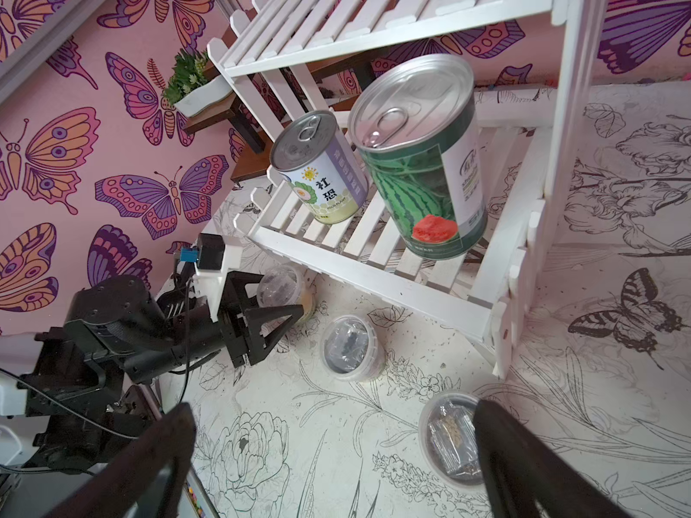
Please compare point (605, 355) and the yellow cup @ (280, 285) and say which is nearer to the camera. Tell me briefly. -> Going with point (605, 355).
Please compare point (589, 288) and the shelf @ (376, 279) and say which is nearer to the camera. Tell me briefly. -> Going with the shelf @ (376, 279).
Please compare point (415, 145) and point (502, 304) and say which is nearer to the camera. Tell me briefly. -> Going with point (415, 145).
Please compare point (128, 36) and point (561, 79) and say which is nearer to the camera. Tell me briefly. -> Going with point (561, 79).
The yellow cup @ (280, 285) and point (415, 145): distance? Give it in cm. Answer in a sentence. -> That's roughly 29.5 cm.
